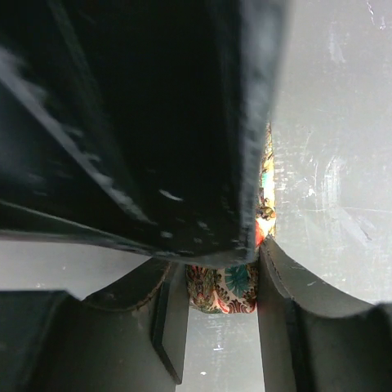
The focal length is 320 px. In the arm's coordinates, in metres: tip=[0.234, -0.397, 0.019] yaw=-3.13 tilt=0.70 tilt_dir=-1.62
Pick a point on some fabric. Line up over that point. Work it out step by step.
Fabric: at (225, 292)
Spot straight below the gripper: (222, 233)
Error right in the picture ≈ 0.000 m
Error up in the picture ≈ -0.015 m
Picture right, in the arm's axes = (cos(yaw), sin(yaw)) = (cos(-3.13), sin(-3.13)) = (-1.000, -0.012)
Picture up, in the arm's axes = (-sin(yaw), cos(yaw)) = (0.012, -1.000)
Move = error right × picture right + error up × picture up = 0.000 × (-1.000, -0.012) + (-0.015) × (0.012, -1.000) = (0.000, 0.015) m
Goal = tip + move = (0.234, -0.397) + (0.000, 0.015) = (0.234, -0.382) m
Length of the move = √(0.000² + 0.015²) = 0.015 m
Lined up already (within 0.02 m)? 0.015 < 0.02, so yes
